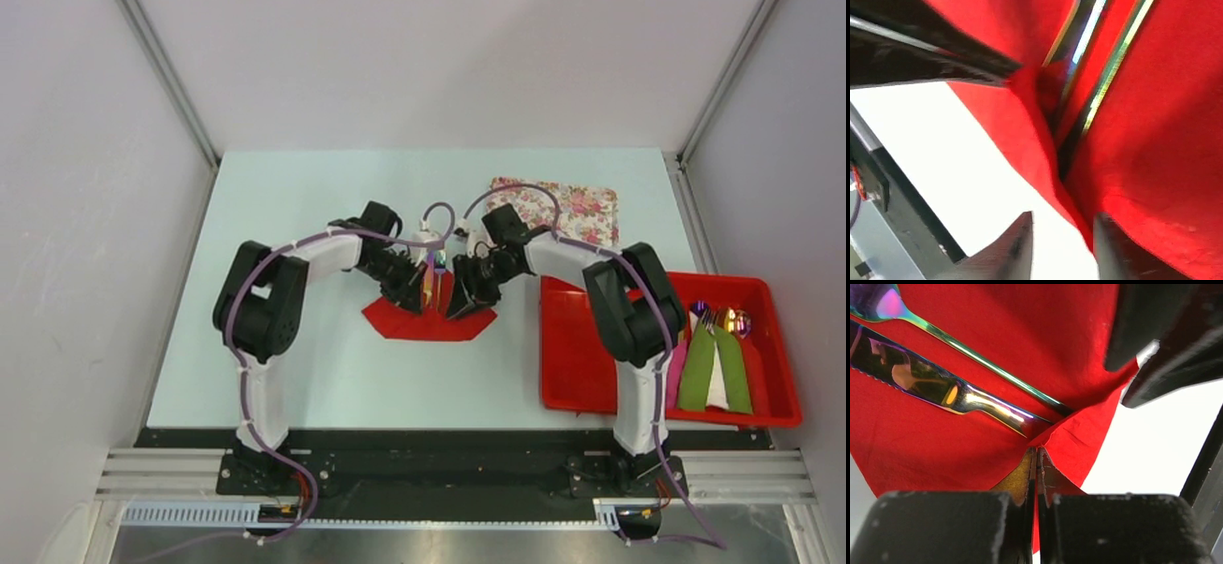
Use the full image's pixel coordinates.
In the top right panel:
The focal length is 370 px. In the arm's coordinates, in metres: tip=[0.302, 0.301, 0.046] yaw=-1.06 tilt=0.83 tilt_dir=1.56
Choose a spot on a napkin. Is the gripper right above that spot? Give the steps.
Napkin: pixel (1212, 136)
Going straight down, the gripper lands at: (1113, 187)
Gap right in the picture ≈ 0.042 m
Gap up in the picture ≈ 0.037 m
Picture right, in the arm's axes = (cos(yaw), sin(yaw)) = (cos(-1.06), sin(-1.06)) = (0.489, -0.872)
Picture up, in the arm's axes = (-sin(yaw), cos(yaw)) = (0.872, 0.489)
Move = gap right · picture right + gap up · picture up = 0.042 · (0.489, -0.872) + 0.037 · (0.872, 0.489) = (0.053, -0.019) m
Goal = tip + move = (0.302, 0.301) + (0.053, -0.019) = (0.355, 0.282) m
Length of the move = √(0.053² + (-0.019)²) = 0.056 m
Lined up (within 0.02 m)? 0.056 ≥ 0.02, so no
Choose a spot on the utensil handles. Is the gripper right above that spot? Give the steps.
Utensil handles: pixel (1114, 52)
Going straight down, the gripper lands at: (1113, 187)
Gap right in the picture ≈ -0.001 m
Gap up in the picture ≈ 0.060 m
Picture right, in the arm's axes = (cos(yaw), sin(yaw)) = (cos(-1.06), sin(-1.06)) = (0.489, -0.872)
Picture up, in the arm's axes = (-sin(yaw), cos(yaw)) = (0.872, 0.489)
Move = gap right · picture right + gap up · picture up = -0.001 · (0.489, -0.872) + 0.060 · (0.872, 0.489) = (0.052, 0.030) m
Goal = tip + move = (0.302, 0.301) + (0.052, 0.030) = (0.354, 0.331) m
Length of the move = √(0.052² + 0.030²) = 0.060 m
Lined up (within 0.02 m)? 0.060 ≥ 0.02, so no
